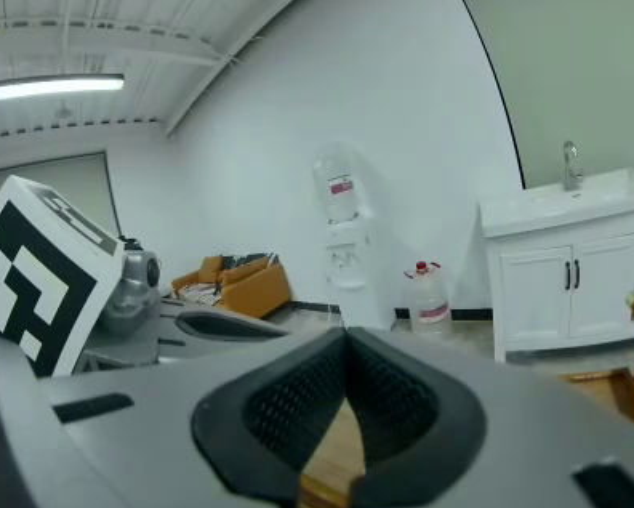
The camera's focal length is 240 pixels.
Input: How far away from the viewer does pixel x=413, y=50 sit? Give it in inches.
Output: 41.2 inches
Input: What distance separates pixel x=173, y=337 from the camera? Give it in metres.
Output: 0.122 metres
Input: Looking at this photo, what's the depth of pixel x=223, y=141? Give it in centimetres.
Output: 240.5 centimetres
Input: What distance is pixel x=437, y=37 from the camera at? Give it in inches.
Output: 36.8 inches
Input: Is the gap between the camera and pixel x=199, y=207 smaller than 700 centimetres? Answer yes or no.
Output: yes
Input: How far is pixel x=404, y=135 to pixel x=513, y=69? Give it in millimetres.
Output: 765 millimetres
